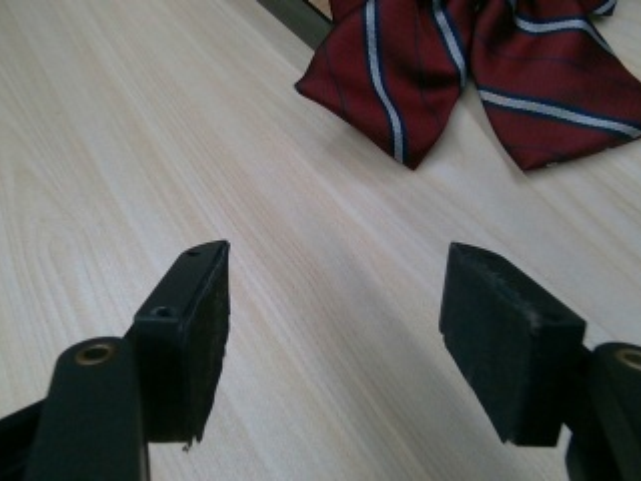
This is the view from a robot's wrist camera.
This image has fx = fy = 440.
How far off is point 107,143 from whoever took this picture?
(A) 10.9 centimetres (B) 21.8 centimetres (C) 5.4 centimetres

B

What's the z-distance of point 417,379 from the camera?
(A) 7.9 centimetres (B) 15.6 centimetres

B

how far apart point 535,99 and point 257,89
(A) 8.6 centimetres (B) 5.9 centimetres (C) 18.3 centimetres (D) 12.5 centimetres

D

